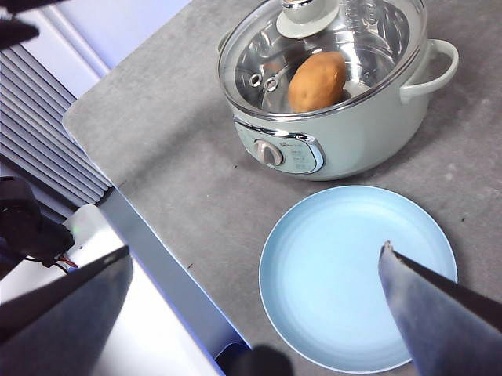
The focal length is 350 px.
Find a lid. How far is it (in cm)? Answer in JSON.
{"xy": [377, 34], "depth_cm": 45.7}
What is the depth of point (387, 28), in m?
0.436
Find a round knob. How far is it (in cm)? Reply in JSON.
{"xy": [269, 154], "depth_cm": 40.9}
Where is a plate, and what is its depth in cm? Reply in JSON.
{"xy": [321, 290], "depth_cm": 38.9}
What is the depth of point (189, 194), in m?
0.537
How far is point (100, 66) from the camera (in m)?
1.475
